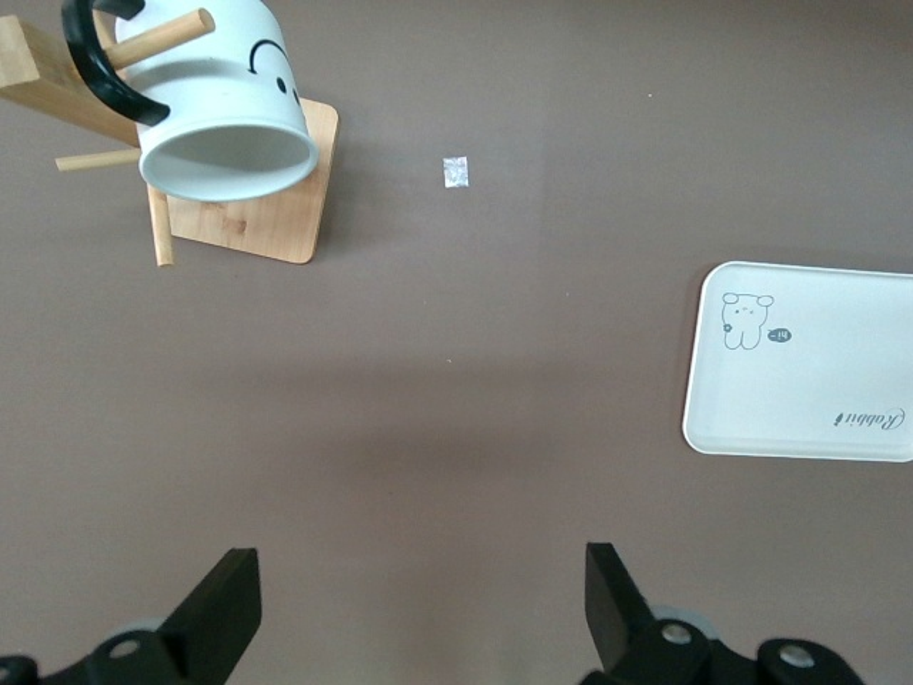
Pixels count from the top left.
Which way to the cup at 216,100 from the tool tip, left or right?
left
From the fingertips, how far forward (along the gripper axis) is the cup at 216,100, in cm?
12.5
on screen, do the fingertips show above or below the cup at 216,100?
below
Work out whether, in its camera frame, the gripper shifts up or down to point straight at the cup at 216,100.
up
